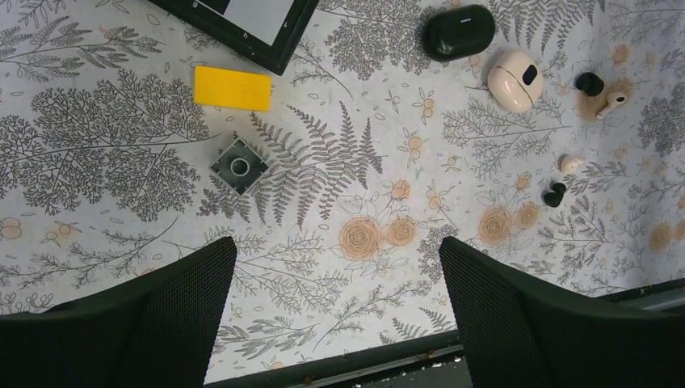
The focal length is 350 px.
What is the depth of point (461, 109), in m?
0.320
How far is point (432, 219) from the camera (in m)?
0.333
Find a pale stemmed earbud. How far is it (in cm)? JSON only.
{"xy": [617, 97], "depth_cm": 35.6}
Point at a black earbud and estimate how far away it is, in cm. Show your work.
Pixel: (552, 197)
Endpoints: (548, 206), (560, 182)
Size in the image = √((560 - 548)² + (206 - 182)²) = 27 px
Actual size ≈ 2.7 cm
Depth = focal length × actual size / size in the image = 350 × 2.7 / 27 = 35.0 cm
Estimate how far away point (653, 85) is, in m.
0.386
